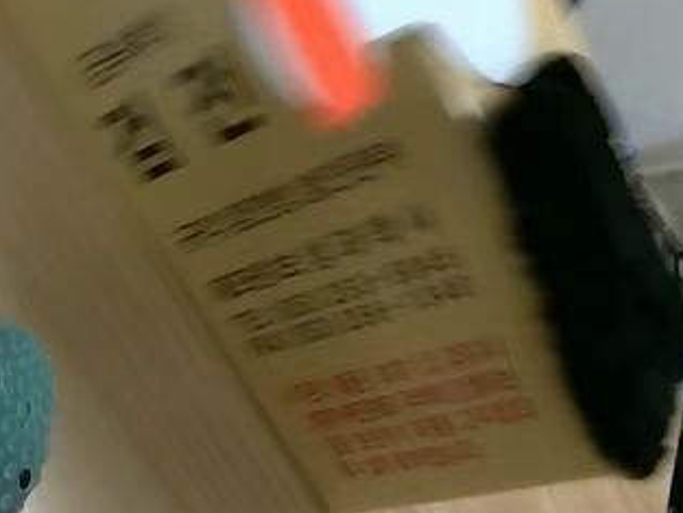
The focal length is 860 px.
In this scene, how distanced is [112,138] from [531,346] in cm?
11.7

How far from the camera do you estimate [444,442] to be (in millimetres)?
225

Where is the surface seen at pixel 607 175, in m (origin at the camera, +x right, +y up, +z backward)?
(0.065, 0.020, -0.206)

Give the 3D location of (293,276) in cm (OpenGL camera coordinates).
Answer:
(-1.2, -0.5, -22.2)

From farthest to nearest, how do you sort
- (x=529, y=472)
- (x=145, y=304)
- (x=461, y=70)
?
1. (x=145, y=304)
2. (x=529, y=472)
3. (x=461, y=70)

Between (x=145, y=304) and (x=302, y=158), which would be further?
(x=145, y=304)

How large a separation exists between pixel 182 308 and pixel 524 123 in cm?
11.0

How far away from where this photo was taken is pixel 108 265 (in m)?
0.246

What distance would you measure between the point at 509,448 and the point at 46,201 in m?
0.138

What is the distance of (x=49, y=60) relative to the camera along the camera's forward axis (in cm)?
22.2

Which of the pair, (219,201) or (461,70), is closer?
(461,70)

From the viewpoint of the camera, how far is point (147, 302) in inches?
9.77

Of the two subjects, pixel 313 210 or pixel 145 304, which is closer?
pixel 313 210

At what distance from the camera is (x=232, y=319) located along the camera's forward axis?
0.239m

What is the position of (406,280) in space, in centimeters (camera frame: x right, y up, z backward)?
(1.6, -0.6, -20.6)

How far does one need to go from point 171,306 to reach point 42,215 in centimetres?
4.1

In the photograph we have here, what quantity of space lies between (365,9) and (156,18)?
54 millimetres

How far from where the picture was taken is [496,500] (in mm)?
371

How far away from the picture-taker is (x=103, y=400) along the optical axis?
235mm

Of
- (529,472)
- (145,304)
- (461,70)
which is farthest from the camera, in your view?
(145,304)

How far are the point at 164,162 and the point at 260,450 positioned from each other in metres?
0.093

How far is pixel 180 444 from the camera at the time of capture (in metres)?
0.250

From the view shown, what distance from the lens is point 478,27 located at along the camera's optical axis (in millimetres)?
209
